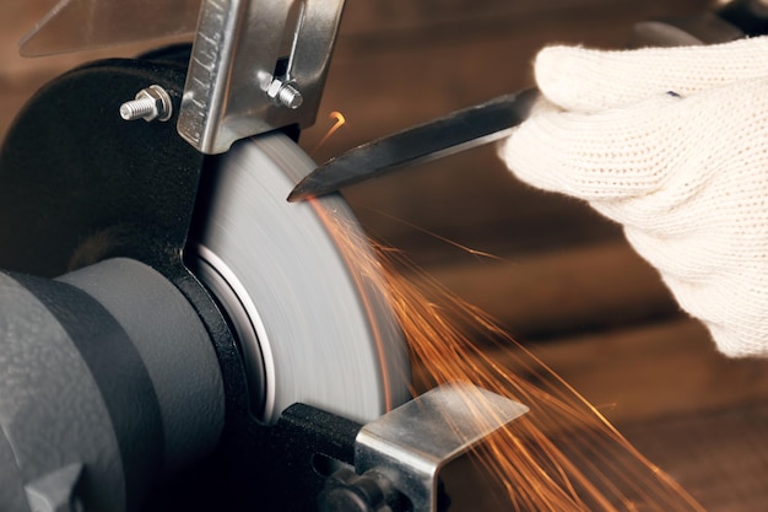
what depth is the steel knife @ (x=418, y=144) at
~529 mm.
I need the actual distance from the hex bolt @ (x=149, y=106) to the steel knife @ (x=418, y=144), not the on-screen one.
~99 mm.
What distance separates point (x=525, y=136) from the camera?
~557 mm.
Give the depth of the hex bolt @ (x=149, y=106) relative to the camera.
~523 mm.
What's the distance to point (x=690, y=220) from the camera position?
~536 mm.
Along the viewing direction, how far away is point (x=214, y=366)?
~530 mm.
